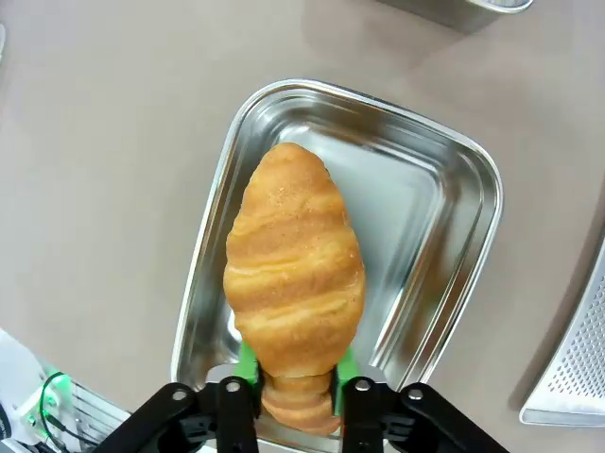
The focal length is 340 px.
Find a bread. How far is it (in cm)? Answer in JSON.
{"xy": [295, 276], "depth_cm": 10.9}
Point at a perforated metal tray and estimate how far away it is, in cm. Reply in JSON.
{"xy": [568, 396], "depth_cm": 21.4}
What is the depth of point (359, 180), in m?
0.19
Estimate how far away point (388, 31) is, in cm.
17.3
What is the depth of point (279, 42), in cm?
18.0
